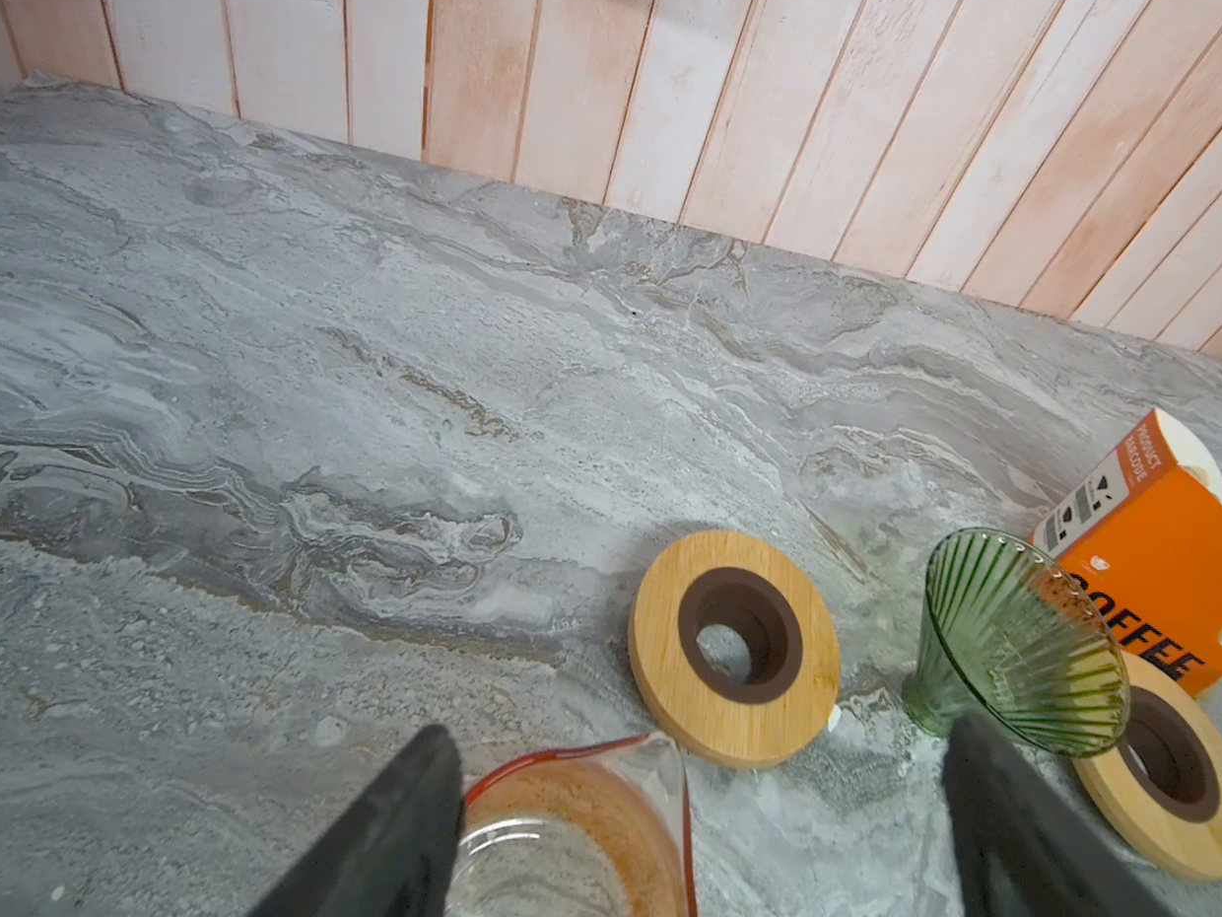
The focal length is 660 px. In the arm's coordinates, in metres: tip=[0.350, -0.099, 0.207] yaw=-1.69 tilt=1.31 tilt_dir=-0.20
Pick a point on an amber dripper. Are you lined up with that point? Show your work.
Amber dripper: at (572, 852)
Where the gripper would land if lowered vertically: below the image
Offset right in the image ≈ 0.015 m
Offset up in the image ≈ 0.037 m
Image right, in the arm's axes = (cos(yaw), sin(yaw)) = (cos(-1.69), sin(-1.69)) = (-0.119, -0.993)
Image up, in the arm's axes = (-sin(yaw), cos(yaw)) = (0.993, -0.119)
Move = offset right × image right + offset up × image up = 0.015 × (-0.119, -0.993) + 0.037 × (0.993, -0.119) = (0.035, -0.019) m
Goal = tip + move = (0.350, -0.099) + (0.035, -0.019) = (0.385, -0.118) m
Distance to move = √(0.035² + (-0.019)²) = 0.040 m
Lined up (within 0.02 m)? 0.040 ≥ 0.02, so no
